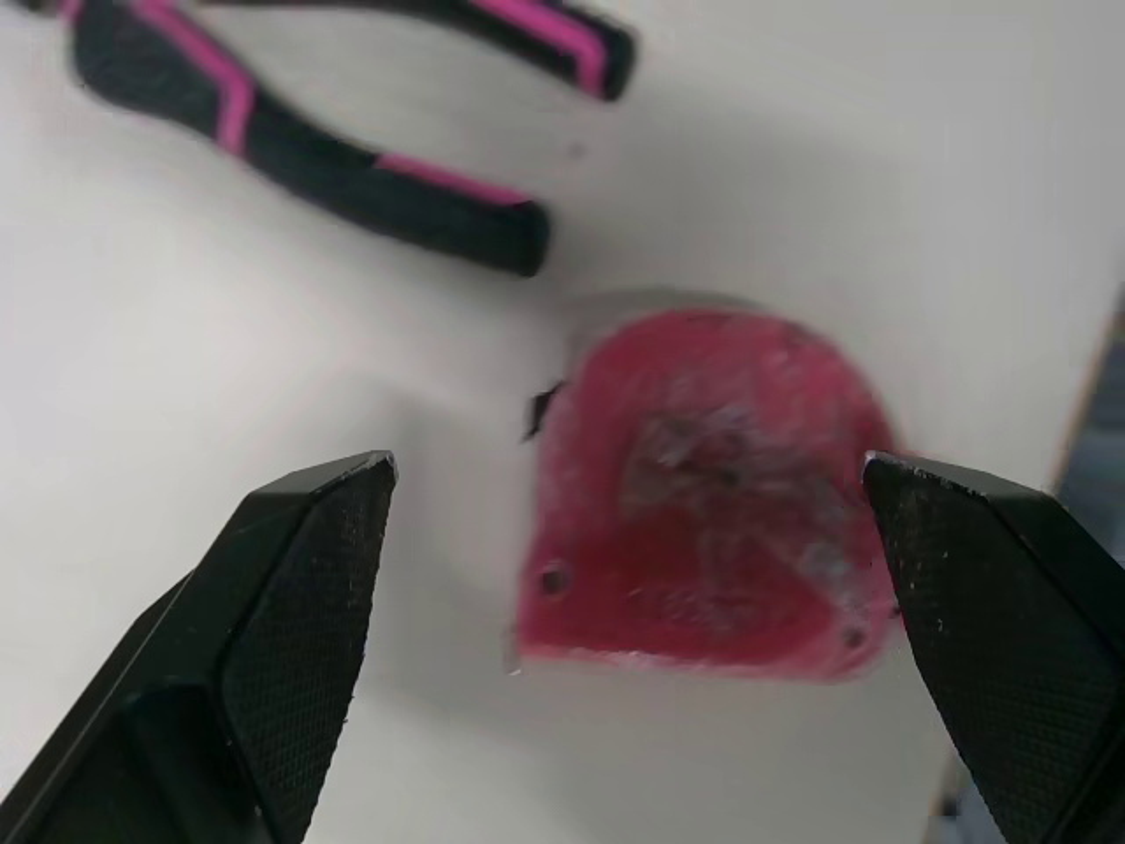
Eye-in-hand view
How broad is the pink tape measure near 705,491 (millimeters)?

48 millimeters

Quick one: depth of the pink tape measure near 705,491 (millimeters)?

99 millimeters

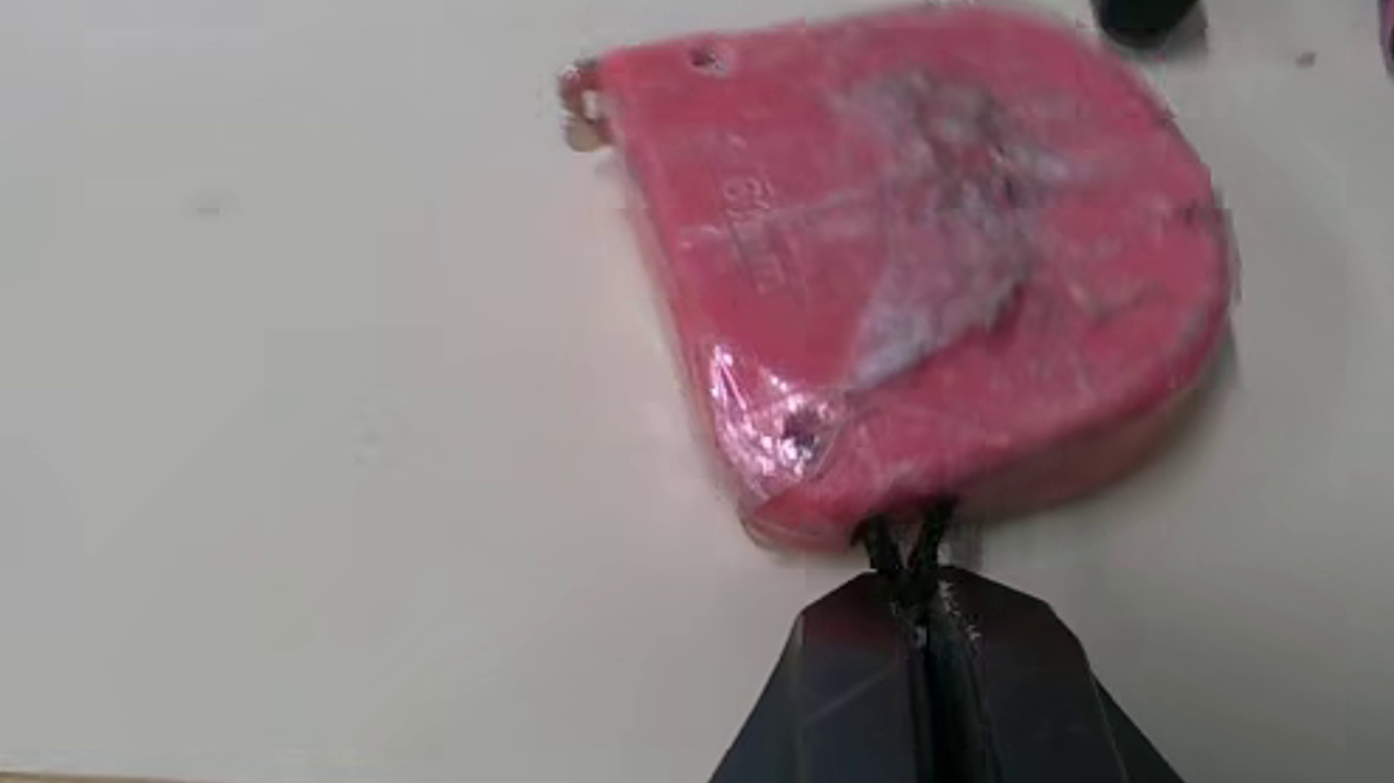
Quick one: depth of the pink tape measure near 919,243 (millimeters)?

103 millimeters

